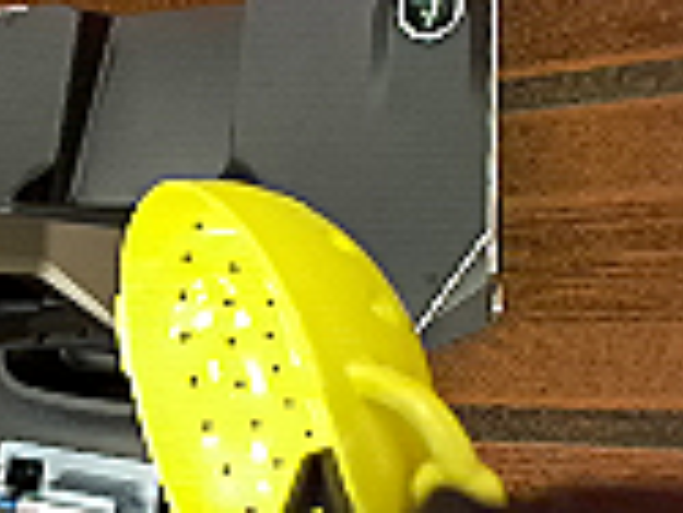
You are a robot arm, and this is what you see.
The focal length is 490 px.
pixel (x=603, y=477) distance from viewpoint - 659 mm
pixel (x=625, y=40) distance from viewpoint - 671 mm
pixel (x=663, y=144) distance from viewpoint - 660 mm
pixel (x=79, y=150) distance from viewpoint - 521 mm
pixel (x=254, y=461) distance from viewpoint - 191 mm
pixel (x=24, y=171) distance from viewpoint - 502 mm
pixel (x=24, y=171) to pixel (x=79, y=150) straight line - 60 mm
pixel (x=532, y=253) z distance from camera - 679 mm
